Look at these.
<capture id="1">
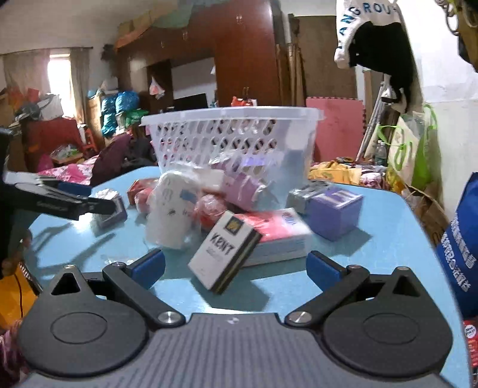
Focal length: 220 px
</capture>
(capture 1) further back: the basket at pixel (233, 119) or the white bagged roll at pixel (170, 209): basket
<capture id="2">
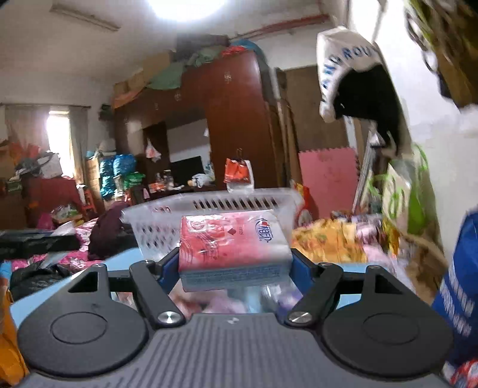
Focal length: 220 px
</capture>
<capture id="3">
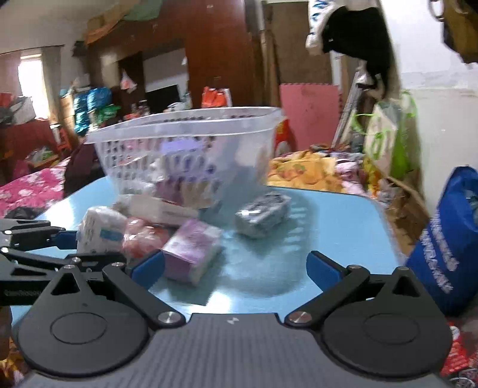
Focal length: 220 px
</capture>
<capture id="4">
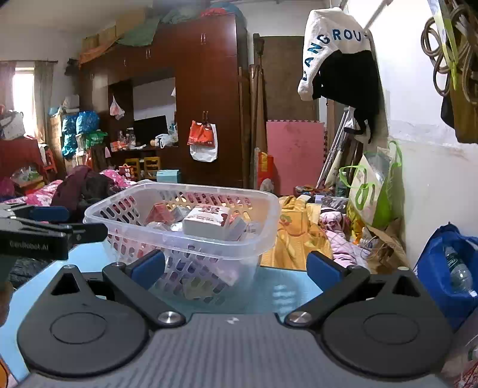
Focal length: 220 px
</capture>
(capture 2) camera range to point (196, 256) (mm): 116
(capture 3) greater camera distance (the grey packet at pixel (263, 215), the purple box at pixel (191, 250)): grey packet
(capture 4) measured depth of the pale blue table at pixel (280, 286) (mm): 337
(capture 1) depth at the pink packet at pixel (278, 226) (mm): 196
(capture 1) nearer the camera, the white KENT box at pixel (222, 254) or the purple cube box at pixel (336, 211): white KENT box
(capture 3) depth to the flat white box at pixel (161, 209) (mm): 207
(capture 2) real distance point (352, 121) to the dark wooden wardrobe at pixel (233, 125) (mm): 1547
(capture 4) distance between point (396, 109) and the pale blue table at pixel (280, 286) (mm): 995
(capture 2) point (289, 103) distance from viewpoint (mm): 2712
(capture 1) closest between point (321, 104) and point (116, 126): point (321, 104)
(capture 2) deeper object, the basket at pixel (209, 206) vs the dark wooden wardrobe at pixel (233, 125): dark wooden wardrobe
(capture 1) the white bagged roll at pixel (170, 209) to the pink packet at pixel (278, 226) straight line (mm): 96
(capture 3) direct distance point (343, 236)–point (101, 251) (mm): 248
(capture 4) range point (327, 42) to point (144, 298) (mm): 1287
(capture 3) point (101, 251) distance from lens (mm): 156
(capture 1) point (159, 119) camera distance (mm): 306
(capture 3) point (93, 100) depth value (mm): 2468
